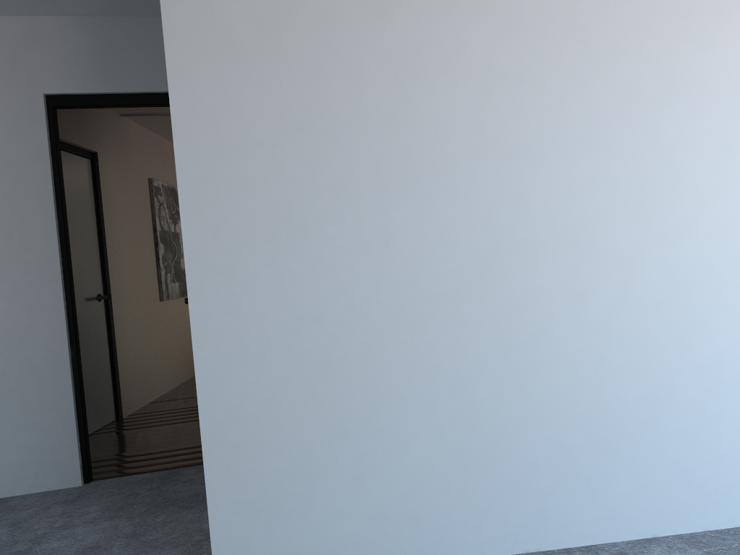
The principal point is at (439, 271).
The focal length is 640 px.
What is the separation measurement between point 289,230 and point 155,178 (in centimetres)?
466

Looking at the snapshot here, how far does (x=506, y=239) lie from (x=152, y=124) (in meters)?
4.85

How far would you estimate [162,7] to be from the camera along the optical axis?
2.11 metres

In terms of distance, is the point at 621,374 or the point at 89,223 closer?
the point at 621,374

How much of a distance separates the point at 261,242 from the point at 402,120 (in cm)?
63

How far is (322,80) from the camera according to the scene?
2154mm

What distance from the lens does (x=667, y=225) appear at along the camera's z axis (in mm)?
2264

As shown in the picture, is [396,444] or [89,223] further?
[89,223]

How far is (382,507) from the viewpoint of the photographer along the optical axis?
2.20 metres

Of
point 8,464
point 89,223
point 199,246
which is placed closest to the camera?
point 199,246

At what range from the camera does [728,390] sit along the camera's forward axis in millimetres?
2294

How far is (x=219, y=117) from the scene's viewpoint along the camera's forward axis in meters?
2.13

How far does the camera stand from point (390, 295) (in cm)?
218

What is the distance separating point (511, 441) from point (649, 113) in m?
1.25

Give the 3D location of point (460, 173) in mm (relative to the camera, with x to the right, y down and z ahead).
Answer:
(72, -337, 2200)

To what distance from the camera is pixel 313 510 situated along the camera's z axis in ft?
7.15

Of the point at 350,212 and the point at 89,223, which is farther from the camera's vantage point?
the point at 89,223

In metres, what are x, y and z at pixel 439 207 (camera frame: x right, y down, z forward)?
(0.00, -0.22, 2.19)

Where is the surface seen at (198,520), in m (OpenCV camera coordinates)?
(-1.06, 1.09, 2.79)

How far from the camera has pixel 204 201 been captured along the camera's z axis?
6.98ft

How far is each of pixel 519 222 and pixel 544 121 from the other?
1.19 ft

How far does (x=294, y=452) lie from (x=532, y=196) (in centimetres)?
120

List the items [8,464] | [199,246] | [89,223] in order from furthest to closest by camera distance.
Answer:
[89,223] > [8,464] > [199,246]
